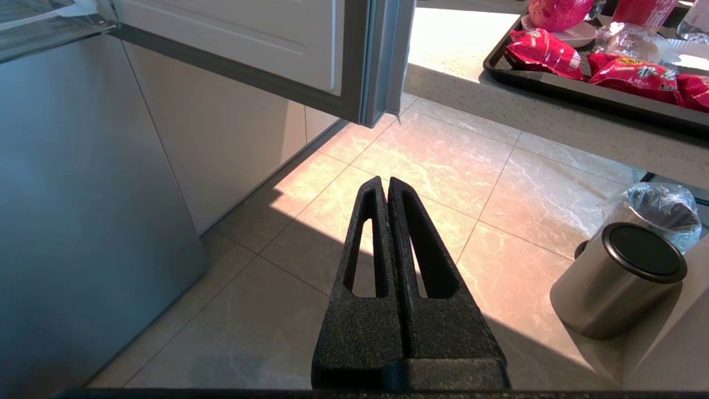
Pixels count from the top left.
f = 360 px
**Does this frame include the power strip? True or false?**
false

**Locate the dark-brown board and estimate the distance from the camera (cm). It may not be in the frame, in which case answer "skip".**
skip

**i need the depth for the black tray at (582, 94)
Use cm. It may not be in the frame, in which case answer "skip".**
Looks like 35.9cm.

